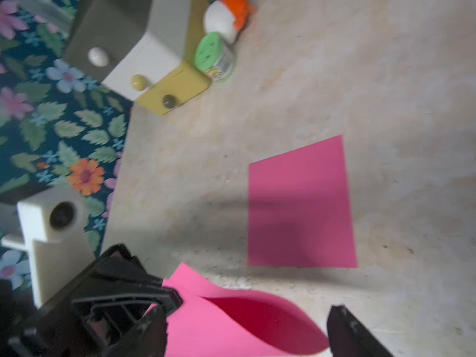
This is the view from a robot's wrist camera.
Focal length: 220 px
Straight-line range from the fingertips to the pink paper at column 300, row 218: 20 cm.
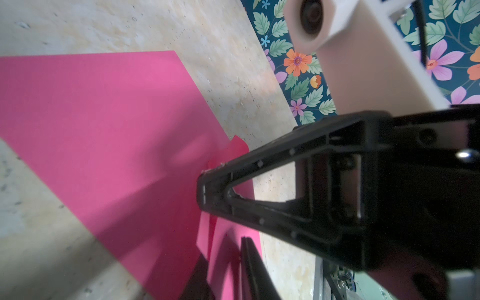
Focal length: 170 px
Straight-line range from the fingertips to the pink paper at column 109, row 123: 10 cm.
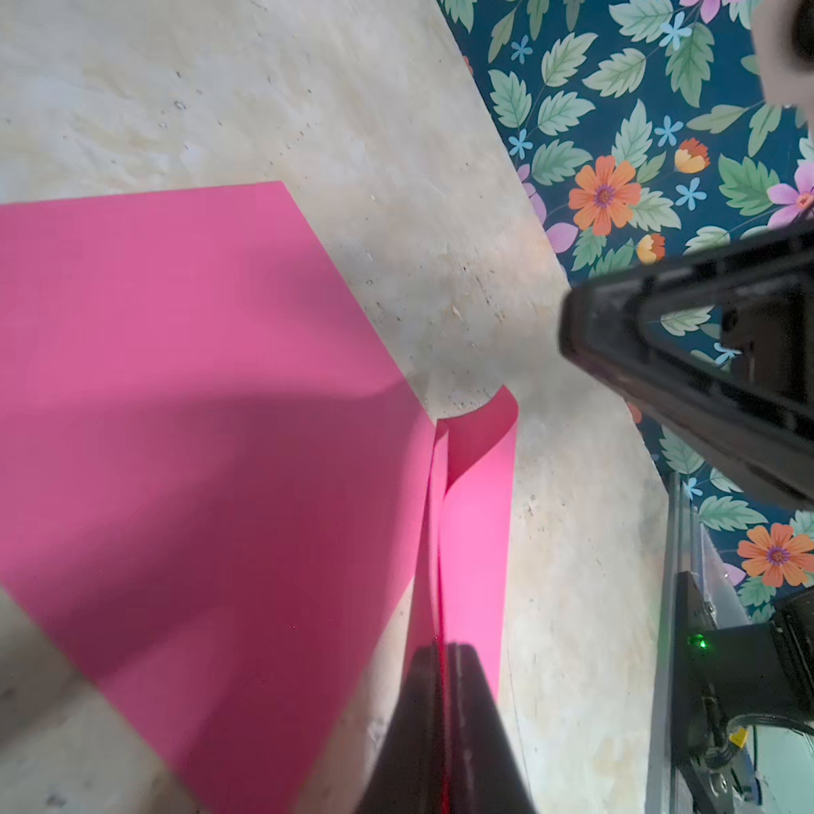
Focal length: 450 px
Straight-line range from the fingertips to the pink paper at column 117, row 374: 10 cm.
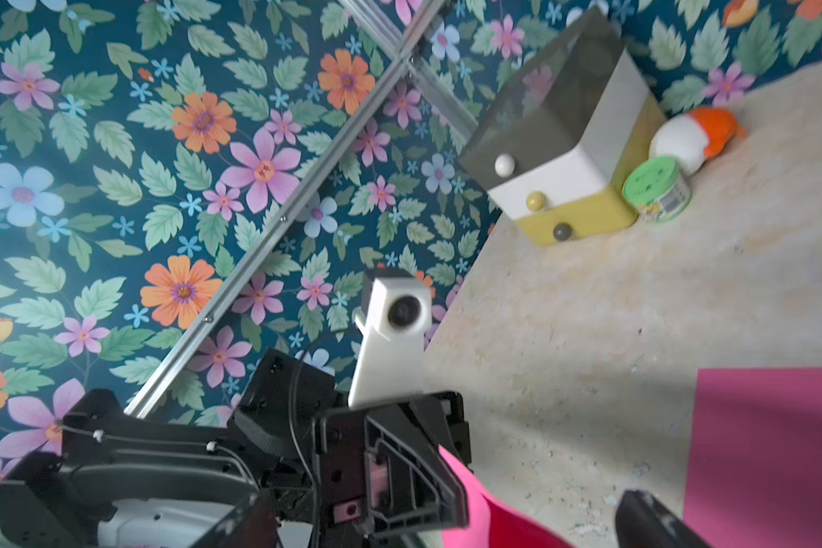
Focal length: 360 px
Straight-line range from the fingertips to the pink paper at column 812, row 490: 30 cm.
